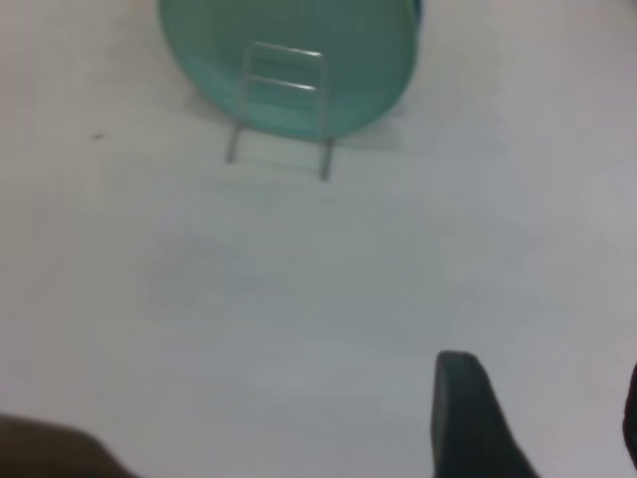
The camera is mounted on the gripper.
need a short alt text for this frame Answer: Wrist camera view of a mostly empty pale table with a green plate in a wire rack at the top.
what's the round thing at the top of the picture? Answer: It looks like a green plate, partly cut off by the top edge.
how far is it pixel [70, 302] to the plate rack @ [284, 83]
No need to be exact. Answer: ~10 inches.
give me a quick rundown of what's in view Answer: A pale tabletop takes up most of the frame, with a green plate and a metal wire rack at the top. Dark shapes poke in at the bottom left and bottom right, and the right-hand ones look like gripper fingers. The middle of the table is clear.
